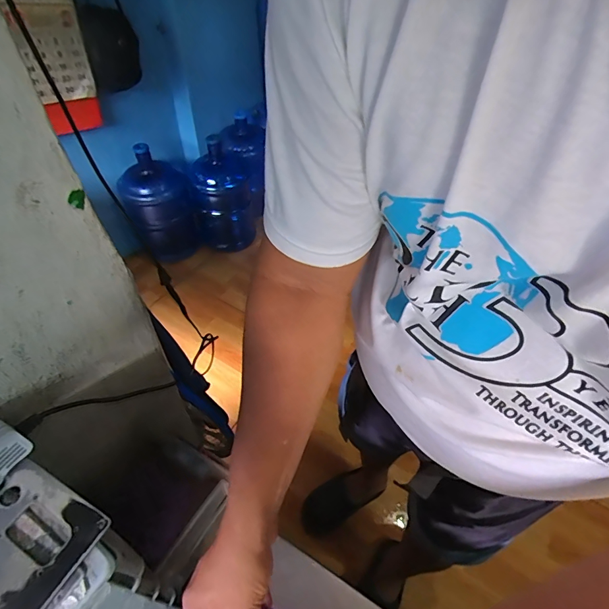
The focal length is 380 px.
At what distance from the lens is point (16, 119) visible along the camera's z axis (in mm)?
251

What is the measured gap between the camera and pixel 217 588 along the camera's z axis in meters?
0.31

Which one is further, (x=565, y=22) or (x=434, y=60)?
(x=434, y=60)

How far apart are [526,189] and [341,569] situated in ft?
3.75

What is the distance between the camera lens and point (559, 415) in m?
0.25

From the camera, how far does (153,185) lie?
5.155 ft

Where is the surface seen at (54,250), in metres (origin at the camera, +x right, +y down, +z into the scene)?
(-0.204, -0.044, 0.312)

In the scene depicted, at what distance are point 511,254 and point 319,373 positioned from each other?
0.19 m

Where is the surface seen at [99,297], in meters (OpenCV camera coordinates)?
(-0.198, -0.007, 0.369)

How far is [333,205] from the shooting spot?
0.26 m

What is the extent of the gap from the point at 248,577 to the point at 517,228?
32.5 centimetres

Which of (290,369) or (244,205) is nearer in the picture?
(290,369)

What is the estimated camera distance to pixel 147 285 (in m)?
1.82

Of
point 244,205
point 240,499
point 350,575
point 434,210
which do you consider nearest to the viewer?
point 434,210

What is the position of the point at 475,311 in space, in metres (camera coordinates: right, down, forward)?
(0.121, 0.005, 0.271)

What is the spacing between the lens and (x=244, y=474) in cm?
32.2

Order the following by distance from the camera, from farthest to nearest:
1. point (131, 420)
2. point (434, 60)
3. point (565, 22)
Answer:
point (131, 420) > point (434, 60) > point (565, 22)

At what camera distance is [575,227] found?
0.18 m

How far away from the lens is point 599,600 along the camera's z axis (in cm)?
23.9

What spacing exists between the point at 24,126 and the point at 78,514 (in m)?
0.28

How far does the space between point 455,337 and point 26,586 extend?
1.148 ft

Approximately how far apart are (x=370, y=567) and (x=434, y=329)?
101.6 centimetres

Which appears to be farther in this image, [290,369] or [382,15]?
[290,369]
